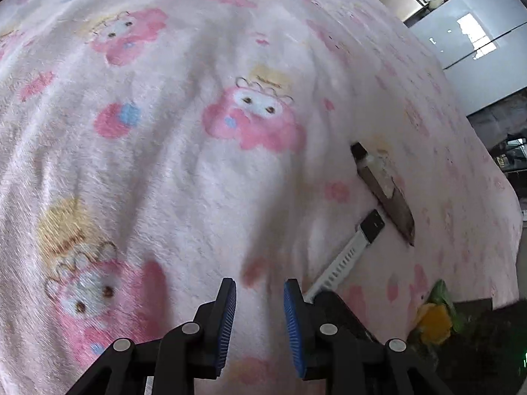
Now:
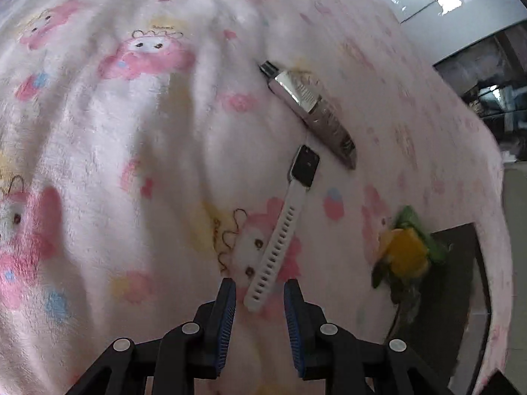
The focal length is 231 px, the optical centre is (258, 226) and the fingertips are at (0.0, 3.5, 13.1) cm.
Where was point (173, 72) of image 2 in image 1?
[291, 154]
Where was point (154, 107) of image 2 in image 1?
[276, 197]
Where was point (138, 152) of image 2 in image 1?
[261, 246]
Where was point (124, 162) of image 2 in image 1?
[246, 254]
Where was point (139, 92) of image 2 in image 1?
[259, 171]
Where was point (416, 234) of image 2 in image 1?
[445, 309]
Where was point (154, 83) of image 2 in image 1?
[275, 165]
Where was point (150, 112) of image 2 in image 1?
[272, 202]
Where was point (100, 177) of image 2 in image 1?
[216, 263]
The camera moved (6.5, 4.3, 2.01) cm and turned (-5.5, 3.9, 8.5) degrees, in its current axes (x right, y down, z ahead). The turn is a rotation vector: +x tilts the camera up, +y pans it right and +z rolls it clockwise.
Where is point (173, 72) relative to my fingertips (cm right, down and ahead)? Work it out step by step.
Match in image 1: (291, 154)
Lens distortion: too large to triangulate
Depth by eye ≈ 13.7 cm
Right of the camera ≈ -6.4 cm
Down from the camera ≈ -11.7 cm
From the fingertips = (right, down, depth) − fingertips = (-6.4, -11.7, 13.7) − (0.0, 3.5, 13.1) = (-6.4, -15.2, 0.6) cm
Between the fingers? no
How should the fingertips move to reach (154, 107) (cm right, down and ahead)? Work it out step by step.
Match in image 1: (276, 197)
Lens distortion: too large to triangulate
Depth by eye ≈ 12.8 cm
Right of the camera ≈ -7.0 cm
Down from the camera ≈ -8.0 cm
From the fingertips = (right, down, depth) − fingertips = (-7.0, -8.0, 12.8) − (0.0, 3.5, 13.1) = (-7.0, -11.5, -0.3) cm
Between the fingers? no
